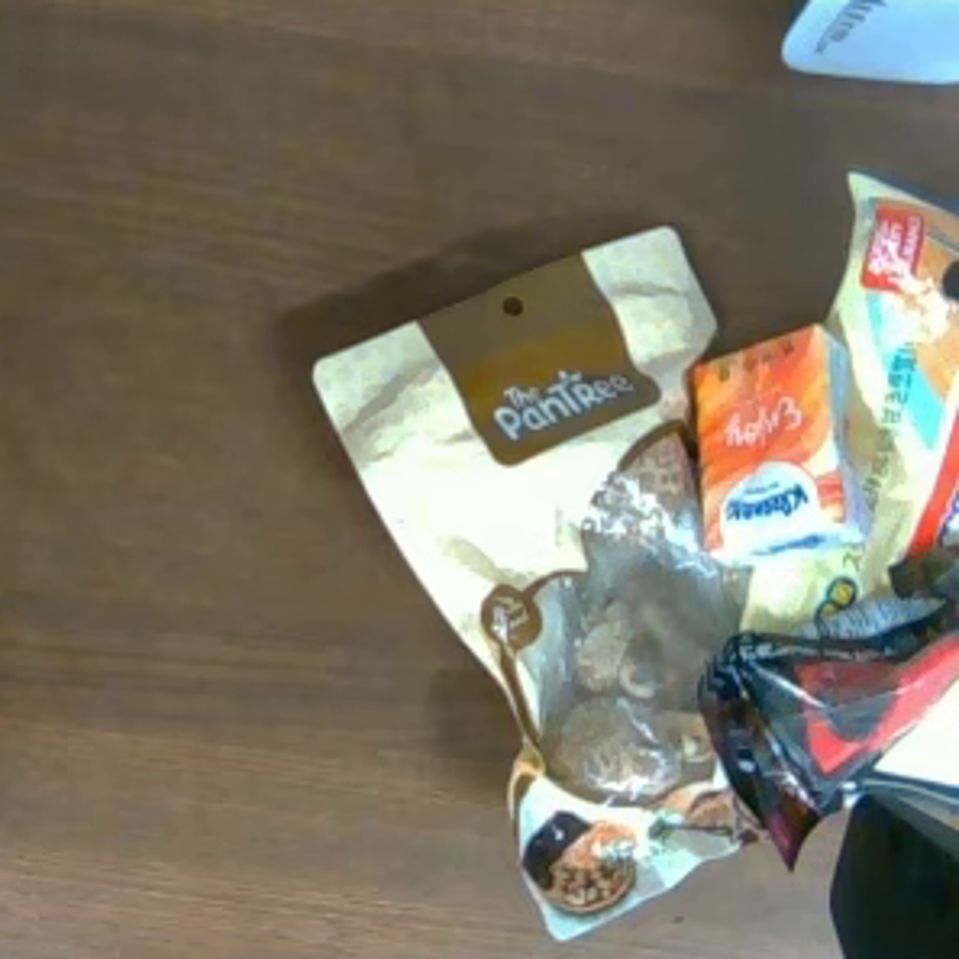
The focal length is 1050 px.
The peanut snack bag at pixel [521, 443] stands 1.6in high.
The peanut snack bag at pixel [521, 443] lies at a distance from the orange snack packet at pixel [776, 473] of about 3.4in.
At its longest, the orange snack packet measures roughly 2.9in.
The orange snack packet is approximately 1.8in in width.
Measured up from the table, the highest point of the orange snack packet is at 2.6in.
